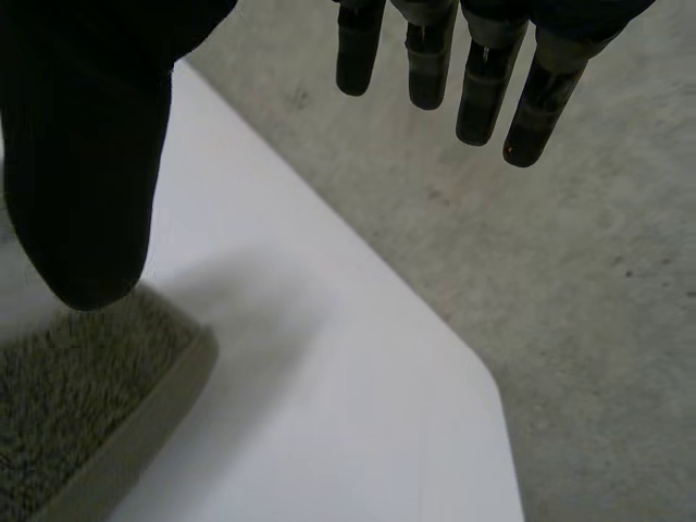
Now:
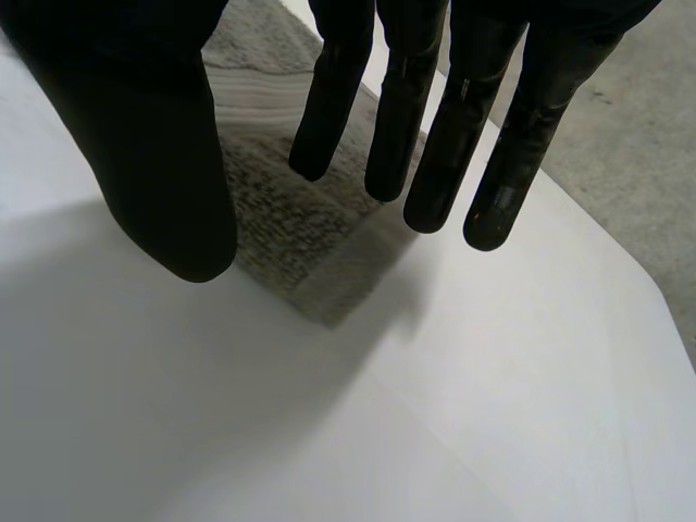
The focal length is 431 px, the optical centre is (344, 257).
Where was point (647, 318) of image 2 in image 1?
[475, 449]
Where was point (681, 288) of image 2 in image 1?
[516, 382]
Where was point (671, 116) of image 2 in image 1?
[499, 221]
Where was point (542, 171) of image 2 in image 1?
[385, 266]
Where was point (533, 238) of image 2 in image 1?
[343, 397]
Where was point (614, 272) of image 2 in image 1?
[447, 392]
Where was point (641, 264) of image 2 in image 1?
[481, 359]
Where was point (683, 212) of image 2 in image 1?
[514, 311]
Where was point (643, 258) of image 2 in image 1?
[482, 352]
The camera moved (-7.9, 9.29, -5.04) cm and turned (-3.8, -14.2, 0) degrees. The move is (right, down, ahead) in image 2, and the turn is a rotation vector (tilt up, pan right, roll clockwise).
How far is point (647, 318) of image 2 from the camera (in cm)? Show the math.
In image 1: (475, 449)
Lens distortion: small
Without the rotation = (475, 449) rotated by (3.8, 14.2, 0) degrees = (598, 435)
Parallax in y = 435 - 318 = 117 px
Pixels from centre = 435 - 257 = 178 px
Depth = (focal length * move down - pixels from centre * move ahead) / parallax = (431 * 9.29 - 178 * (-5.04)) / 117 = (4003.99 - (-897.12)) / 117 = 4901.11 / 117 = 41.9 cm
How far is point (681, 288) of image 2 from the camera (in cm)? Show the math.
In image 1: (516, 382)
Lens distortion: small
Without the rotation = (516, 382) rotated by (3.8, 14.2, 0) degrees = (652, 367)
Parallax in y = 367 - 288 = 79 px
Pixels from centre = 367 - 257 = 110 px
Depth = (focal length * move down - pixels from centre * move ahead) / parallax = (431 * 9.29 - 110 * (-5.04)) / 79 = (4003.99 - (-554.4)) / 79 = 4558.39 / 79 = 57.7 cm
